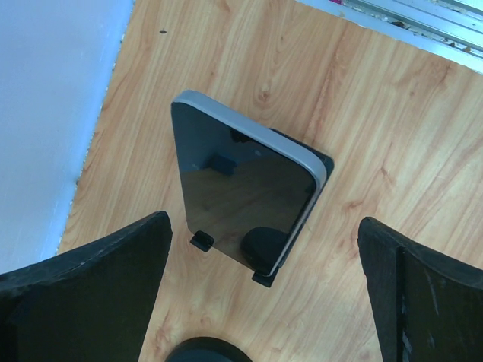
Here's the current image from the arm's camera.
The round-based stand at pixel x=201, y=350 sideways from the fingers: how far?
I'd say 6.7cm left.

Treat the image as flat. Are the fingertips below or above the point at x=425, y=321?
In the image, the fingertips are above the point at x=425, y=321.

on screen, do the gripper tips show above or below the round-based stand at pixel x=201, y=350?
The gripper tips appear above the round-based stand at pixel x=201, y=350 in the picture.

